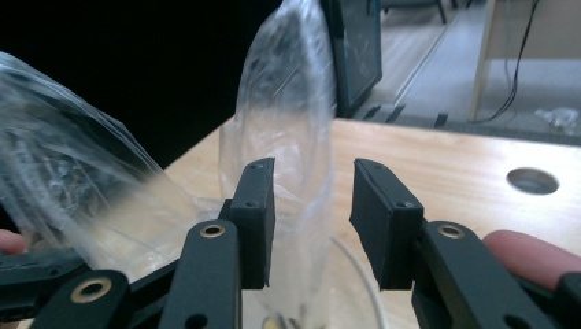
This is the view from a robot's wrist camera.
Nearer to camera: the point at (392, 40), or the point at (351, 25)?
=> The point at (351, 25) is the nearer one.
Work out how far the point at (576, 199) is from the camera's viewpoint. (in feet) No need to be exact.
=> It's about 1 ft away.
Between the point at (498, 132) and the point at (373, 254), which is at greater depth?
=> The point at (498, 132).
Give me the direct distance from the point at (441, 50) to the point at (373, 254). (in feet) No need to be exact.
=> Looks like 9 ft.
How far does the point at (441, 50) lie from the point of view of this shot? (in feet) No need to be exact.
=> It's 8 ft away.
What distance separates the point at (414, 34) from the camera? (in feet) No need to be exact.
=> Approximately 9 ft.
